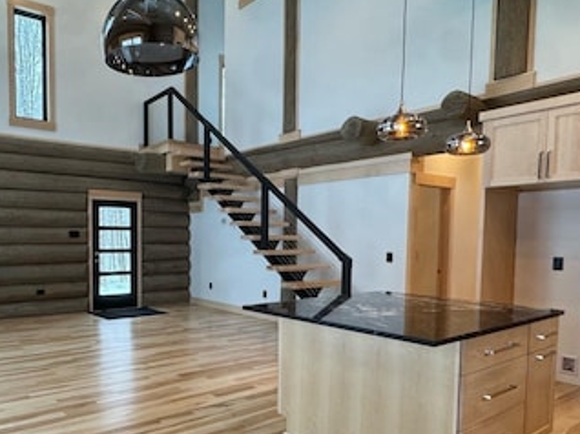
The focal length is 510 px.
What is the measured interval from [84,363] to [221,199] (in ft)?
11.2

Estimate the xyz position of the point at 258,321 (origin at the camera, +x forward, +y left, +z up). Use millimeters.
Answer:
(7450, 517, -1577)

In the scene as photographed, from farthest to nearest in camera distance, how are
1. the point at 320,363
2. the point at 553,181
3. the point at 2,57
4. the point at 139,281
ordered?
1. the point at 139,281
2. the point at 2,57
3. the point at 553,181
4. the point at 320,363

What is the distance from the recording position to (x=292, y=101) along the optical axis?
7538 millimetres

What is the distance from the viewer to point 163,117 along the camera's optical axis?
29.0 ft

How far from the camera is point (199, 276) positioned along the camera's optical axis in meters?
9.18

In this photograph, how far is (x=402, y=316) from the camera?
10.5ft

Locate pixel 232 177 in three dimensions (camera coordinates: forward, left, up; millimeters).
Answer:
(8103, 971, 595)

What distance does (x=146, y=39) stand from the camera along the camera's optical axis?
237 centimetres

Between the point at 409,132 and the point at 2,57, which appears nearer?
the point at 409,132

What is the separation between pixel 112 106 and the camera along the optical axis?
27.0 feet

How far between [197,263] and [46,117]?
3.61 meters

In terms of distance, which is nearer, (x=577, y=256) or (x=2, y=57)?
(x=577, y=256)

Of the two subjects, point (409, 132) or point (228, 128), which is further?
point (228, 128)

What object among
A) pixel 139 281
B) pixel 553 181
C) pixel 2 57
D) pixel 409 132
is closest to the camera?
pixel 409 132

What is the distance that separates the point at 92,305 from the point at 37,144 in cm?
269

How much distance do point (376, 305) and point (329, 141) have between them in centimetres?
373

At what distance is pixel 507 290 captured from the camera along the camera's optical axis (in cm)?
537

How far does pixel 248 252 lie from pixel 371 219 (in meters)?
2.38

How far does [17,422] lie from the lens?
3115 millimetres

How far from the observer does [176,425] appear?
328cm

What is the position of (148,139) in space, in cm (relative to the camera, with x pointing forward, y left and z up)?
(871, 251, 133)

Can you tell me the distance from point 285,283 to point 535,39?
345 cm
